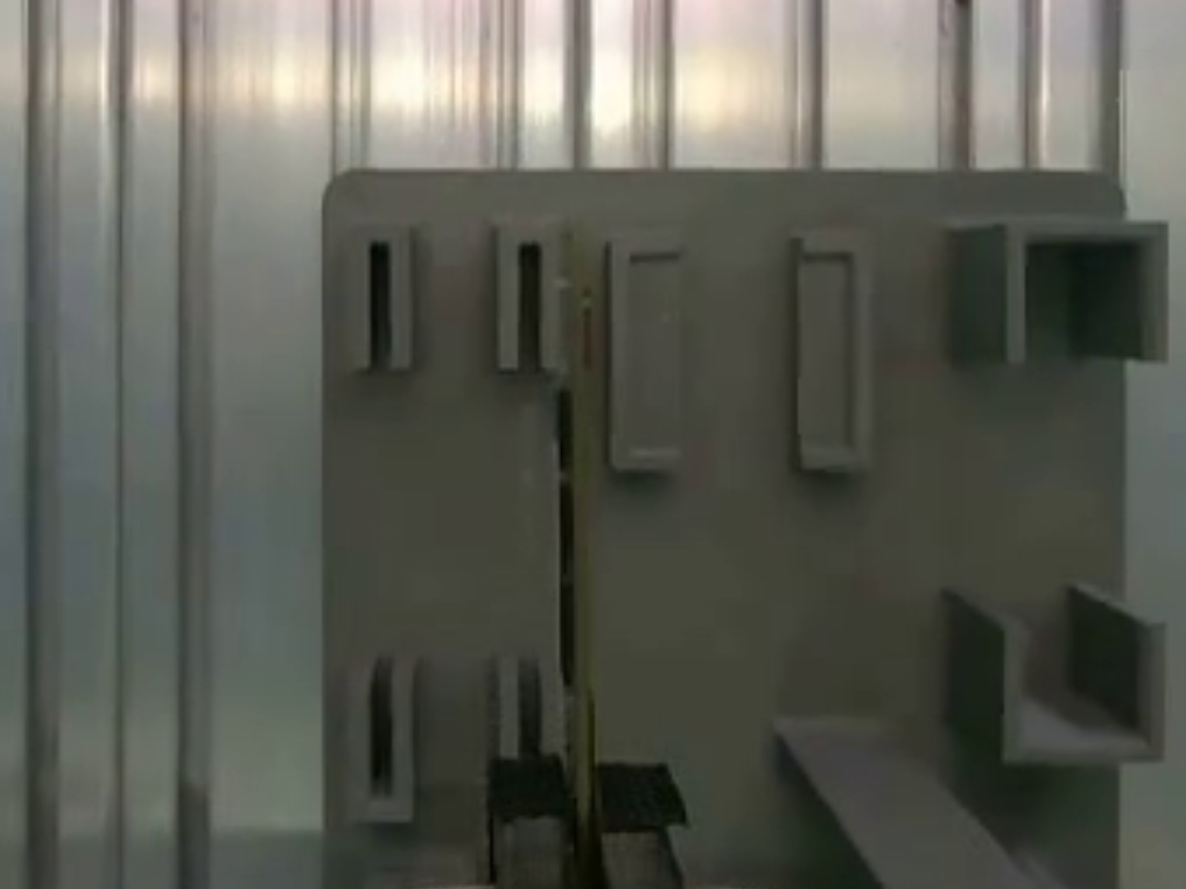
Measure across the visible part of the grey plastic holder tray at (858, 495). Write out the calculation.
Physical size ≈ 20.5 cm
Edge pixels: (327, 547), (1121, 547)
Size in pixels = 1121 - 327 = 794 px
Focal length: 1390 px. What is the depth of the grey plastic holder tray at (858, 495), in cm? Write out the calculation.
Depth = focal length * physical size / size in pixels = 1390 * 20.5 / 794 = 35.9 cm
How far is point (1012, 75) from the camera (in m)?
0.363
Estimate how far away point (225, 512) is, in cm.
36.1
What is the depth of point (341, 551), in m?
0.355
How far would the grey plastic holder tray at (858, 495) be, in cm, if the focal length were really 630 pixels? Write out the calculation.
Depth = focal length * physical size / size in pixels = 630 * 20.5 / 794 = 16.3 cm
